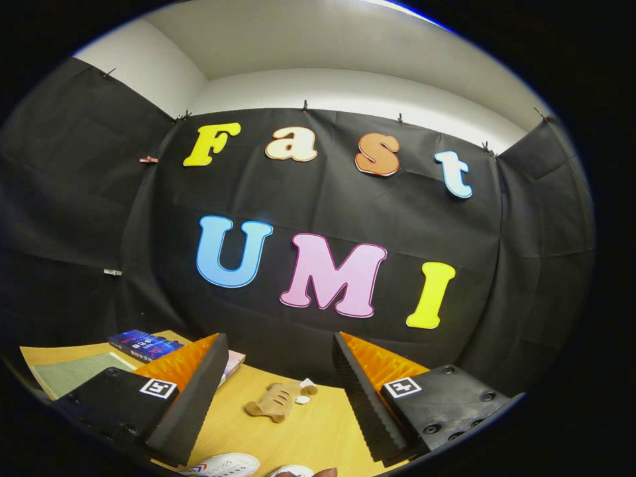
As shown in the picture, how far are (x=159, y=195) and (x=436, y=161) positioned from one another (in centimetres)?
144.0

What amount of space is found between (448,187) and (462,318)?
64.5 cm

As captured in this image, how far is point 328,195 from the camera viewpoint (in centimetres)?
85.3

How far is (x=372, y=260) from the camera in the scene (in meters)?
0.786

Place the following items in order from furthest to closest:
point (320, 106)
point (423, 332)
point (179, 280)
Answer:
point (320, 106), point (179, 280), point (423, 332)

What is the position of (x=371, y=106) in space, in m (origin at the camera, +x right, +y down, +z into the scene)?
(0.343, -0.856, 1.000)

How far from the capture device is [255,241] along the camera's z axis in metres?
0.834

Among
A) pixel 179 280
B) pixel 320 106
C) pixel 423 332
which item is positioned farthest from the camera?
pixel 320 106

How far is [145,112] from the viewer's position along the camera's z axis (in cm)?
80.0

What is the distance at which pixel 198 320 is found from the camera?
0.789 m

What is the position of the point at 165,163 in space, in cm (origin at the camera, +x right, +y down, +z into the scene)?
(-88.1, -53.0, 98.8)

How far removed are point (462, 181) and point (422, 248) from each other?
17.78 inches

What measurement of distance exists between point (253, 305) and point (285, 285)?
6.31 inches

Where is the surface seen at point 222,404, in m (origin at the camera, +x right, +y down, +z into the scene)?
(-0.236, 0.525, 0.379)

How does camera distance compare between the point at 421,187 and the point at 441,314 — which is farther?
the point at 421,187

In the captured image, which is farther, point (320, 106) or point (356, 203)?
point (320, 106)

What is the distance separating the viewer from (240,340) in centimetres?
75.8

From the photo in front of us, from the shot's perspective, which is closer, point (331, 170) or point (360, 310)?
point (360, 310)

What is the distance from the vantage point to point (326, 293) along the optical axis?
30.55 inches

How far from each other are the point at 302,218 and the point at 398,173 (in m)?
0.471

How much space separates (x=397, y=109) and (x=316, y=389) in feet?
5.007

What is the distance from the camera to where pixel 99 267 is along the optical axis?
2.135ft

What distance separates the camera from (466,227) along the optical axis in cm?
78.9
